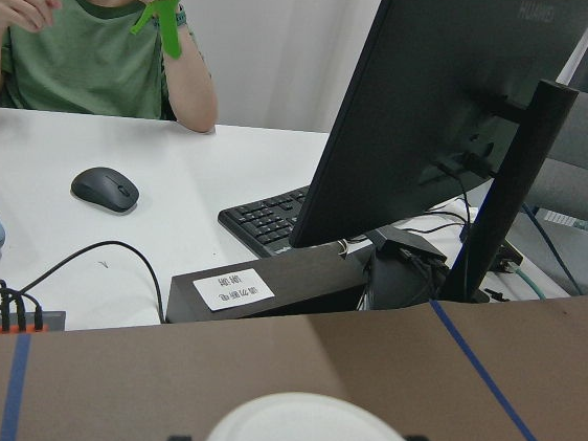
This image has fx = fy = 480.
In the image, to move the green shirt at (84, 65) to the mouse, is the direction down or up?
Down.
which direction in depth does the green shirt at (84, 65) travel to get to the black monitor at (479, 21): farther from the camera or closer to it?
Closer.
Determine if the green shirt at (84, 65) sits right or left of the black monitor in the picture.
Left.
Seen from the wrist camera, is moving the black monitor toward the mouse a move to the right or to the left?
Left.
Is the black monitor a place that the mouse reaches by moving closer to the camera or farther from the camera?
Closer.
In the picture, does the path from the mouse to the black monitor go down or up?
Up.
